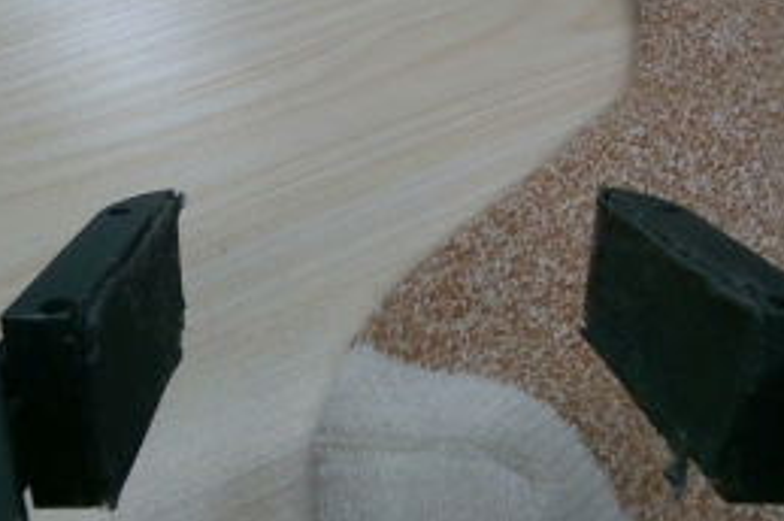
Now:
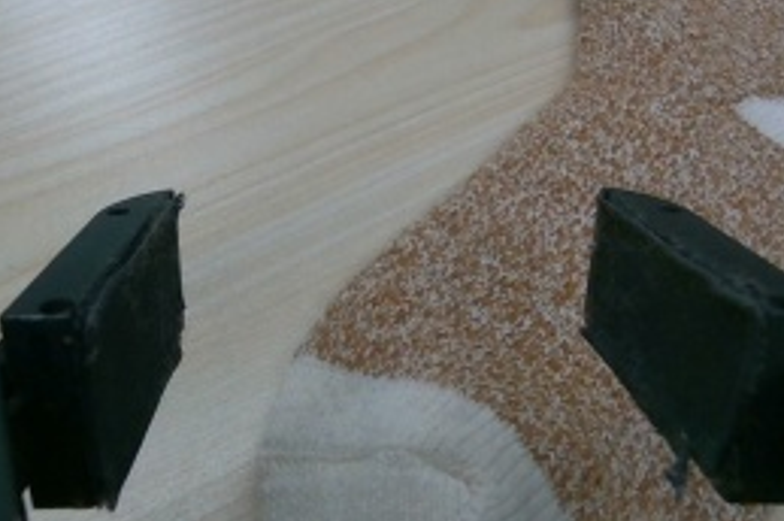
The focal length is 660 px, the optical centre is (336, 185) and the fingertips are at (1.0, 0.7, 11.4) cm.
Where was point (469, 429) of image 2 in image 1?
[532, 426]
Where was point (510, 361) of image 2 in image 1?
[568, 362]
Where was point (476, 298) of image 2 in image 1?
[534, 298]
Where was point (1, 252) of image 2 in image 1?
[58, 228]
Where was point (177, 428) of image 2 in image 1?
[231, 410]
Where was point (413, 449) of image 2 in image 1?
[475, 442]
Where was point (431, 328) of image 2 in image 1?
[489, 325]
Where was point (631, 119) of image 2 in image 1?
[693, 129]
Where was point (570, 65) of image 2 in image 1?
[630, 70]
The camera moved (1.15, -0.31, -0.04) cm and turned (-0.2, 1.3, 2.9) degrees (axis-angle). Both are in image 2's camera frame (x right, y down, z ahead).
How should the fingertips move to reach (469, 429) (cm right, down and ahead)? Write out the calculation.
In image 1: (532, 426)
Lens distortion: small
Without the rotation = (532, 426) rotated by (0.2, -1.3, -2.9) degrees = (527, 412)
Shift in x = 527 - 469 = 58 px
Pixels from centre = 527 - 336 = 191 px
Depth = (focal length * move right - pixels from centre * move ahead) / shift = (660 * 1.15 - 191 * (-0.04)) / 58 = (759 - (-7.64)) / 58 = 766.64 / 58 = 13.2 cm
Right of the camera = (x - centre x) * depth / focal length = (469 - 336) * 13.2 / 660 = 2.7 cm
Down from the camera = (y - centre y) * depth / focal length = (429 - 185) * 13.2 / 660 = 4.9 cm
Offset = (right, down, depth) - fingertips = (2.7, 4.9, 13.2) - (1.0, 0.7, 11.4) = (1.7, 4.2, 1.8) cm
Between the fingers? no
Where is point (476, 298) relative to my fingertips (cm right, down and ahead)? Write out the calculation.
In image 1: (534, 298)
Lens distortion: small
Without the rotation = (534, 298) rotated by (0.2, -1.3, -2.9) degrees = (523, 285)
Shift in x = 523 - 476 = 47 px
Pixels from centre = 523 - 336 = 187 px
Depth = (focal length * move right - pixels from centre * move ahead) / shift = (660 * 1.15 - 187 * (-0.04)) / 47 = (759 - (-7.48)) / 47 = 766.48 / 47 = 16.3 cm
Right of the camera = (x - centre x) * depth / focal length = (476 - 336) * 16.3 / 660 = 3.5 cm
Down from the camera = (y - centre y) * depth / focal length = (298 - 185) * 16.3 / 660 = 2.8 cm
Offset = (right, down, depth) - fingertips = (3.5, 2.8, 16.3) - (1.0, 0.7, 11.4) = (2.5, 2.1, 4.9) cm
Between the fingers? no
